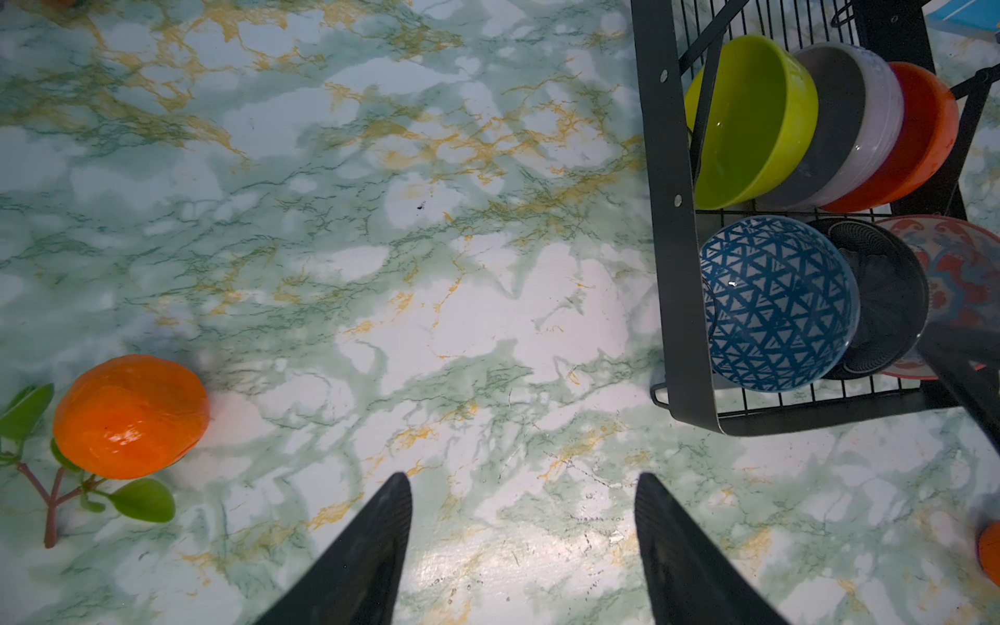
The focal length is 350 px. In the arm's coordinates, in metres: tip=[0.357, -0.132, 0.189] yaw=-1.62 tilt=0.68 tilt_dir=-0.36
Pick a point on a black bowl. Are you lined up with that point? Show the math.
Black bowl: pixel (890, 276)
Where the gripper would land if lowered vertically: (460, 408)
Error right in the picture ≈ 0.305 m
Error up in the picture ≈ 0.089 m
Picture right, in the arm's axes = (cos(yaw), sin(yaw)) = (cos(-1.62), sin(-1.62)) = (-0.049, -0.999)
Picture up, in the arm's axes = (-sin(yaw), cos(yaw)) = (0.999, -0.049)
Move = error right × picture right + error up × picture up = 0.305 × (-0.049, -0.999) + 0.089 × (0.999, -0.049) = (0.074, -0.309) m
Target = tip + move = (0.357, -0.132) + (0.074, -0.309) = (0.431, -0.441) m
Distance to move = √(0.074² + (-0.309)²) = 0.318 m
Lined up (within 0.02 m)? 0.318 ≥ 0.02, so no
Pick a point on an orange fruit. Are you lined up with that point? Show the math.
Orange fruit: pixel (133, 409)
Where the gripper would land if lowered vertically: (460, 408)
Error right in the picture ≈ -0.174 m
Error up in the picture ≈ 0.010 m
Picture right, in the arm's axes = (cos(yaw), sin(yaw)) = (cos(-1.62), sin(-1.62)) = (-0.049, -0.999)
Picture up, in the arm's axes = (-sin(yaw), cos(yaw)) = (0.999, -0.049)
Move = error right × picture right + error up × picture up = -0.174 × (-0.049, -0.999) + 0.010 × (0.999, -0.049) = (0.019, 0.173) m
Target = tip + move = (0.357, -0.132) + (0.019, 0.173) = (0.376, 0.041) m
Distance to move = √(0.019² + 0.173²) = 0.174 m
Lined up (within 0.02 m)? 0.174 ≥ 0.02, so no
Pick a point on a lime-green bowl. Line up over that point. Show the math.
Lime-green bowl: pixel (762, 115)
Where the gripper would land if lowered vertically: (460, 408)
Error right in the picture ≈ 0.203 m
Error up in the picture ≈ 0.195 m
Picture right, in the arm's axes = (cos(yaw), sin(yaw)) = (cos(-1.62), sin(-1.62)) = (-0.049, -0.999)
Picture up, in the arm's axes = (-sin(yaw), cos(yaw)) = (0.999, -0.049)
Move = error right × picture right + error up × picture up = 0.203 × (-0.049, -0.999) + 0.195 × (0.999, -0.049) = (0.185, -0.212) m
Target = tip + move = (0.357, -0.132) + (0.185, -0.212) = (0.542, -0.344) m
Distance to move = √(0.185² + (-0.212)²) = 0.281 m
Already lined up (within 0.02 m)? 0.281 ≥ 0.02, so no
